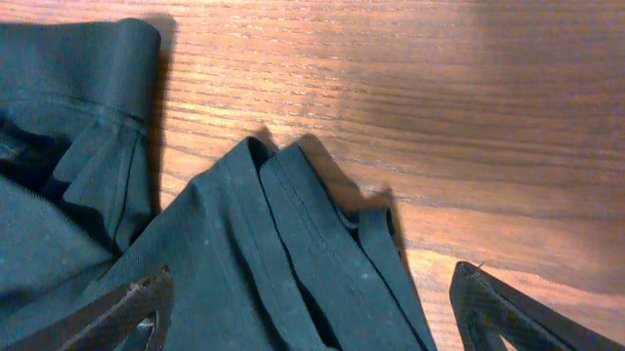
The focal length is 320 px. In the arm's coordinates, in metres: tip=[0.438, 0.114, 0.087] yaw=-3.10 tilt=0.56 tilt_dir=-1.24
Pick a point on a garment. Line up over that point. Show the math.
Garment: at (291, 279)
Spot straight below the gripper: (336, 251)
Gap right in the image: about -0.027 m
Gap up in the image: about -0.018 m
Image right, in the arm's axes = (cos(yaw), sin(yaw)) = (cos(-3.10), sin(-3.10)) = (-0.999, -0.042)
Image up, in the arm's axes = (-sin(yaw), cos(yaw)) = (0.042, -0.999)
Move = gap right * image right + gap up * image up = -0.027 * (-0.999, -0.042) + (-0.018) * (0.042, -0.999) = (0.026, 0.019) m
Goal = tip + move = (0.438, 0.114) + (0.026, 0.019) = (0.464, 0.133) m
Length of the move = sqrt(0.026^2 + 0.019^2) = 0.032 m
Lined up before moving (within 0.02 m)? 0.032 >= 0.02, so no
